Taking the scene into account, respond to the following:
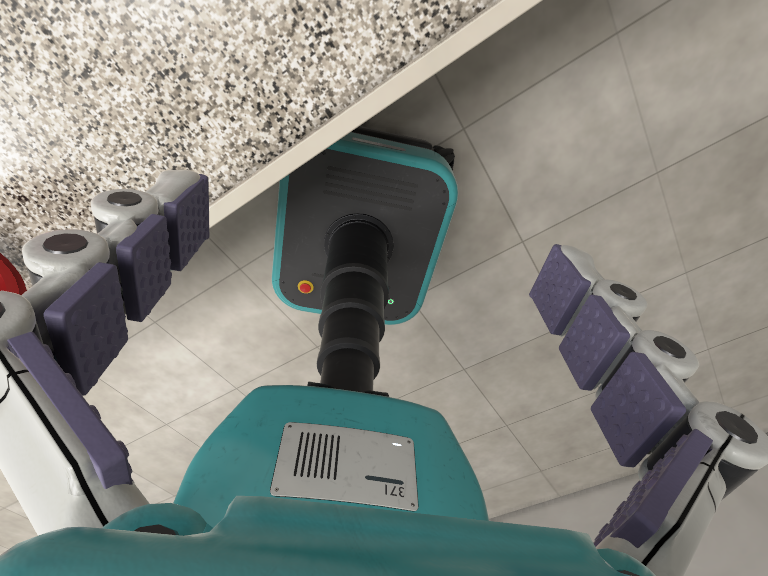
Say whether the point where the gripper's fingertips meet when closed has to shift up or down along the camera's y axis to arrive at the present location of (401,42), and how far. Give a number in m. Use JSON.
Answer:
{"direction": "up", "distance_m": 0.214}

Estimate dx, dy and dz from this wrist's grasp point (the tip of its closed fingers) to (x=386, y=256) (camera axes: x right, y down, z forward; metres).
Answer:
(0.007, -0.066, 0.987)

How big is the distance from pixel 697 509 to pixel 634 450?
0.076ft

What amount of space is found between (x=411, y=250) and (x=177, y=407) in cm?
142.5

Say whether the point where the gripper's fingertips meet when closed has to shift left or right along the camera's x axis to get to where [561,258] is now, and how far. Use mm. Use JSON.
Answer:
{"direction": "right", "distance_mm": 60}

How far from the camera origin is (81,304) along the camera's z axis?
81mm

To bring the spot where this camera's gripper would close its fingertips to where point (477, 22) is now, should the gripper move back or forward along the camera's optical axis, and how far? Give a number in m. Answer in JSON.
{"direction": "forward", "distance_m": 0.234}

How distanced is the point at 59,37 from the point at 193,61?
0.121 meters

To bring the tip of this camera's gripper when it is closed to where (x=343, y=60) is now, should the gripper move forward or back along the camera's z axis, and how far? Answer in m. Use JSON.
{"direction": "forward", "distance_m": 0.263}

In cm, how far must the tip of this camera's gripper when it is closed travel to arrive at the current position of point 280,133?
35.2

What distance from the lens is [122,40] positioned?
1.317 feet

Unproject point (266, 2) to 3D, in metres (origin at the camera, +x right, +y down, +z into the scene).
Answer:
(-0.105, -0.256, 0.385)

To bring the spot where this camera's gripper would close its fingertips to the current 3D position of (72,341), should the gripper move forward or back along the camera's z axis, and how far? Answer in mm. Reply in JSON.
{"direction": "back", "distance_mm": 69}

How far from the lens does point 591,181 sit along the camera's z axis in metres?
1.369

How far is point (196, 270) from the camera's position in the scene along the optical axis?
1.549 meters

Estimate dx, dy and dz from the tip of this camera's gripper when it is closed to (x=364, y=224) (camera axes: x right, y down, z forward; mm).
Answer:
(-52, -154, 1009)

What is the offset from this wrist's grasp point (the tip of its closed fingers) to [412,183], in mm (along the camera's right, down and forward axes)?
(75, -255, 970)

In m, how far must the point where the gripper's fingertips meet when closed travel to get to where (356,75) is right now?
0.332

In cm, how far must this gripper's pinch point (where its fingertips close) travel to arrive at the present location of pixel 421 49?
33.4

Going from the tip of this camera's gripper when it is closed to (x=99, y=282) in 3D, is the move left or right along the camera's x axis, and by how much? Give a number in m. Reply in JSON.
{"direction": "left", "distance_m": 0.056}
